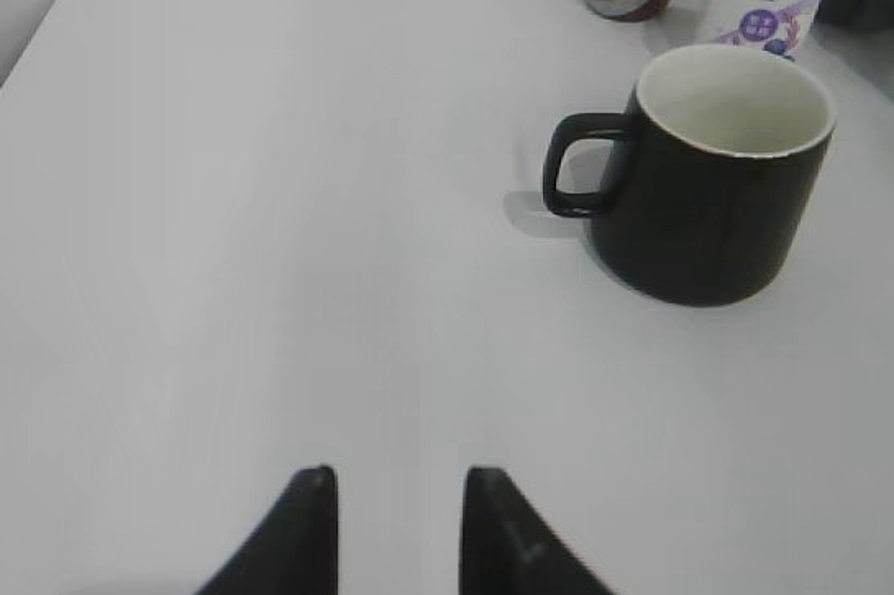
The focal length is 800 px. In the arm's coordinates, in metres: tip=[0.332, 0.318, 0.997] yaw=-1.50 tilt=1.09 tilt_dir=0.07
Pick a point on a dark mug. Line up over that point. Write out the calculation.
Dark mug: at (724, 131)
Where the gripper would land: below the image
Error right in the image ≈ 0.159 m
Error up in the image ≈ 0.259 m
Image right, in the arm's axes = (cos(yaw), sin(yaw)) = (cos(-1.50), sin(-1.50)) = (0.071, -0.997)
Image up, in the arm's axes = (-sin(yaw), cos(yaw)) = (0.997, 0.071)
Move = error right × image right + error up × image up = 0.159 × (0.071, -0.997) + 0.259 × (0.997, 0.071) = (0.270, -0.140) m
New position = tip + move = (0.332, 0.318) + (0.270, -0.140) = (0.602, 0.178) m
Distance to move = √(0.270² + (-0.140)²) = 0.304 m
Lined up already (within 0.02 m)? 0.304 ≥ 0.02, so no
